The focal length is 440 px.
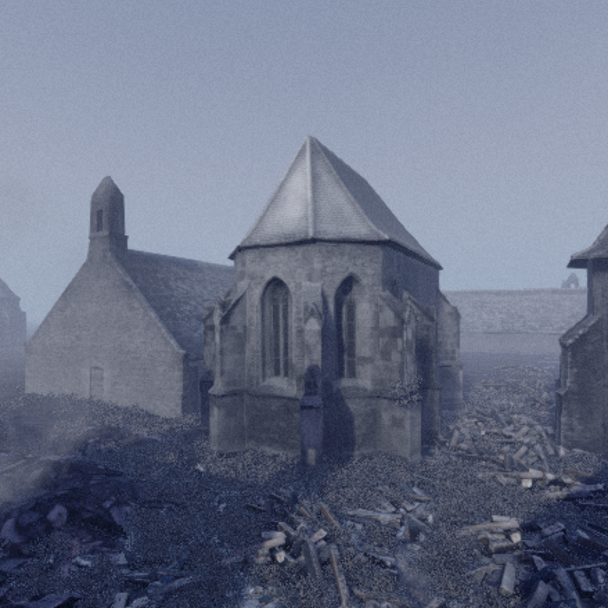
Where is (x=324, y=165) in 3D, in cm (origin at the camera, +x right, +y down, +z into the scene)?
(71, -536, 1743)

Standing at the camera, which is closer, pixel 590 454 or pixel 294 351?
pixel 294 351

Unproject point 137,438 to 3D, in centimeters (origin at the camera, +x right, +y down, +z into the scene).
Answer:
(-637, 513, 1620)

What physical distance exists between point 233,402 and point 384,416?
5.19 m

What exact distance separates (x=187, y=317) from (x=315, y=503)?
15.5m

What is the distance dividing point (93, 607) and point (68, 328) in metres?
21.8

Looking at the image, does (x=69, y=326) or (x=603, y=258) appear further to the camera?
(x=69, y=326)

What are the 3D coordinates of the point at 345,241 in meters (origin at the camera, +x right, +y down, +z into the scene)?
(1.32, -2.09, 15.25)

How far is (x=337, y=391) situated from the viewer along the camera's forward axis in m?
15.2

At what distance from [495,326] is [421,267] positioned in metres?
49.4

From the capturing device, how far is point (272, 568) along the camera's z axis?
8116 millimetres

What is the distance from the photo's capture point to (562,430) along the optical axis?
17676 mm

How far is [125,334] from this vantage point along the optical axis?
75.7 ft

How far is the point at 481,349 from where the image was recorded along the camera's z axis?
216 ft

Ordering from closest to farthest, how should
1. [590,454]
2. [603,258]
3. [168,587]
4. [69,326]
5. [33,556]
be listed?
[168,587], [33,556], [590,454], [603,258], [69,326]

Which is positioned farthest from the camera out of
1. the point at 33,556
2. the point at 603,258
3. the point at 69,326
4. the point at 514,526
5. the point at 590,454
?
the point at 69,326

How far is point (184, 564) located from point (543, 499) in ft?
30.7

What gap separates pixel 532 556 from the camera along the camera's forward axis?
29.2ft

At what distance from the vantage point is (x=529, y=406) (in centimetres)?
2612

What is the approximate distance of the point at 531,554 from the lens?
909 centimetres

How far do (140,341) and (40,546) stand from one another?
1456cm

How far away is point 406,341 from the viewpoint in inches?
589

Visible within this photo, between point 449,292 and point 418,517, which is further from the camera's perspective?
point 449,292
